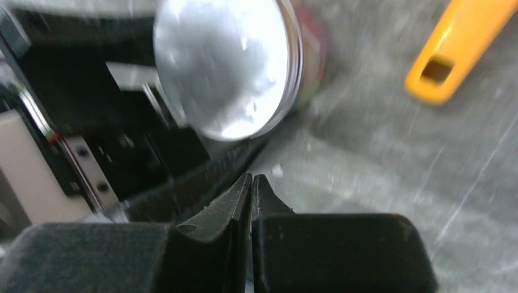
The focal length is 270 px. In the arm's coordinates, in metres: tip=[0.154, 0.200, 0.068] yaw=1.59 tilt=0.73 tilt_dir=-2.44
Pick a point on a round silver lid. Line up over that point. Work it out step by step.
Round silver lid: pixel (222, 55)
Going straight down, the gripper lands at: (295, 148)
Gap right in the image ≈ -0.009 m
Gap up in the image ≈ 0.066 m
Image right, in the arm's axes = (cos(yaw), sin(yaw)) = (cos(1.59), sin(1.59)) = (-0.019, 1.000)
Image up, in the arm's axes = (-sin(yaw), cos(yaw)) = (-1.000, -0.019)
Move = gap right · image right + gap up · image up = -0.009 · (-0.019, 1.000) + 0.066 · (-1.000, -0.019) = (-0.066, -0.010) m
New position = tip + move = (0.154, 0.200) + (-0.066, -0.010) = (0.088, 0.190) m
Length of the move = √((-0.066)² + (-0.010)²) = 0.067 m
Lined up before moving (within 0.02 m)? 0.067 ≥ 0.02, so no
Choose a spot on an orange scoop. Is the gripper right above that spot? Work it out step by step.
Orange scoop: pixel (473, 19)
Going straight down, the gripper lands at: (295, 148)
Gap right in the image ≈ 0.089 m
Gap up in the image ≈ 0.079 m
Image right, in the arm's axes = (cos(yaw), sin(yaw)) = (cos(1.59), sin(1.59)) = (-0.019, 1.000)
Image up, in the arm's axes = (-sin(yaw), cos(yaw)) = (-1.000, -0.019)
Move = gap right · image right + gap up · image up = 0.089 · (-0.019, 1.000) + 0.079 · (-1.000, -0.019) = (-0.081, 0.087) m
New position = tip + move = (0.154, 0.200) + (-0.081, 0.087) = (0.073, 0.287) m
Length of the move = √((-0.081)² + 0.087²) = 0.119 m
Lined up (within 0.02 m)? 0.119 ≥ 0.02, so no
